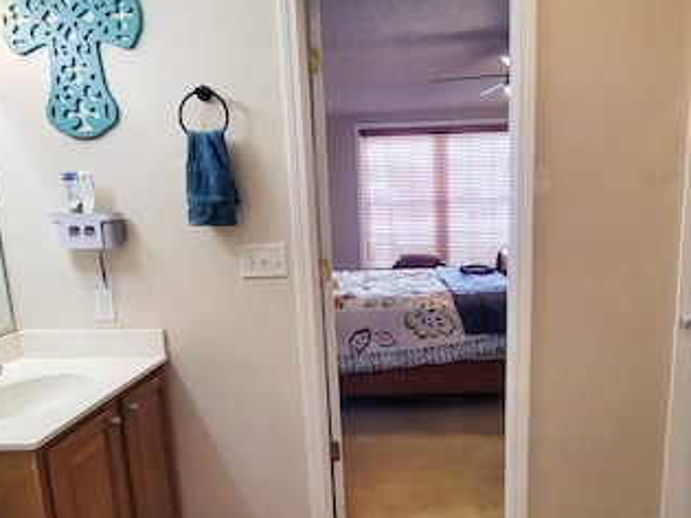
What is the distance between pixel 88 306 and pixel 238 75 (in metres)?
0.99

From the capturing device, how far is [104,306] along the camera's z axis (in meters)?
2.07

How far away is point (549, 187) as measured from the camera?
74.9 inches

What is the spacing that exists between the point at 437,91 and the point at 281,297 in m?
3.91

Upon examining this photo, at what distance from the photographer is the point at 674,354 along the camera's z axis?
1.92 meters

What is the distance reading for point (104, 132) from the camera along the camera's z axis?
201 centimetres

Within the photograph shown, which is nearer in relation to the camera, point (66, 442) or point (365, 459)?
point (66, 442)

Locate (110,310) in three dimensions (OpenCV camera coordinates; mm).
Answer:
(-853, 206, 2074)

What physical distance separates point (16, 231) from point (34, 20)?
28.1 inches

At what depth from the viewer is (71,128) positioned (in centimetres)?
201

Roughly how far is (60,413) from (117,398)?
9.2 inches

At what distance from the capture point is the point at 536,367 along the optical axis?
1.97m

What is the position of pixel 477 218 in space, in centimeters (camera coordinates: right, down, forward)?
(154, -42, 635)

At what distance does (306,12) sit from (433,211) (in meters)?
4.56

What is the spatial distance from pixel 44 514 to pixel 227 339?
836mm

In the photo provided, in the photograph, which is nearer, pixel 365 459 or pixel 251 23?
pixel 251 23

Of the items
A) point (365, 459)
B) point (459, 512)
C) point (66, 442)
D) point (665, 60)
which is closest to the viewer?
point (66, 442)

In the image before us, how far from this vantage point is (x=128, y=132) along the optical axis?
201cm

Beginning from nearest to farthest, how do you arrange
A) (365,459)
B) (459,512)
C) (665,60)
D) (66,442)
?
(66,442)
(665,60)
(459,512)
(365,459)

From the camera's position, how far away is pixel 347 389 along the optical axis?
3.46 m

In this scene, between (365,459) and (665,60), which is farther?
(365,459)

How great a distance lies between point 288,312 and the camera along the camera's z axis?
202 centimetres

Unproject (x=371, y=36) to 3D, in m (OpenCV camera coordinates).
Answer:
(0.19, -1.39, 3.69)
